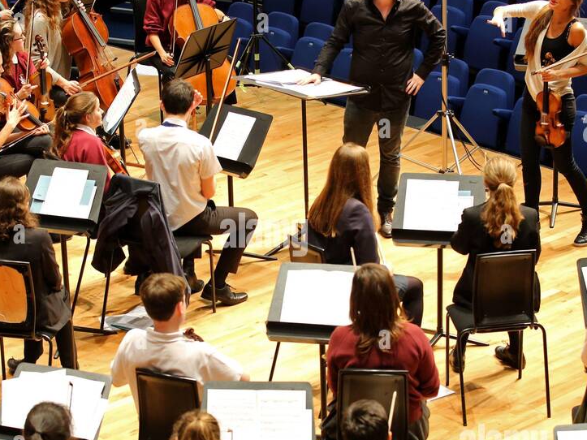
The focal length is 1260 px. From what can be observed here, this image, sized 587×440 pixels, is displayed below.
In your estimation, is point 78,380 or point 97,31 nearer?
point 78,380

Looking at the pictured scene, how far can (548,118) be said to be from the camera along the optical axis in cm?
755

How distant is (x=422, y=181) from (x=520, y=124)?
1826 millimetres

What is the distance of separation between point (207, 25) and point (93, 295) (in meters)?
2.69

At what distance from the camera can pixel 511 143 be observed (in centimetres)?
898

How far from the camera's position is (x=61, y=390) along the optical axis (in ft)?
15.8

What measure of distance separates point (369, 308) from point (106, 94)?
4.54 m

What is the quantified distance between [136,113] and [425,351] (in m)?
5.67

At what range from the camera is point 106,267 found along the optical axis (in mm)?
6720

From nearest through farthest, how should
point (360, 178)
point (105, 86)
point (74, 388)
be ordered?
point (74, 388)
point (360, 178)
point (105, 86)

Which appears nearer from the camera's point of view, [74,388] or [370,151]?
[74,388]

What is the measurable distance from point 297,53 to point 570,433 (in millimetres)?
5901

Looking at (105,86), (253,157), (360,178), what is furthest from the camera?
(105,86)

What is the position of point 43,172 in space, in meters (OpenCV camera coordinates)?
(-1.32, -0.25, 6.68)

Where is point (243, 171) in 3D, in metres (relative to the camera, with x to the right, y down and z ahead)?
(-0.28, -0.27, 7.15)

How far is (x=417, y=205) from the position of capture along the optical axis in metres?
6.21

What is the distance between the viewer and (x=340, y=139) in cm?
951

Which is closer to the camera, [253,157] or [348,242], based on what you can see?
[348,242]

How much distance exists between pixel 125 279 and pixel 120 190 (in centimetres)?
119

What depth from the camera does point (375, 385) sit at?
4807 mm

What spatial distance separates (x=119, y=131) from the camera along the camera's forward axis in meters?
8.66

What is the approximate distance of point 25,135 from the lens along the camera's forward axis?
7824 millimetres

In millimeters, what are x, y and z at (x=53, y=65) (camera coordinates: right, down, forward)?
(-1709, -1103, 9032)
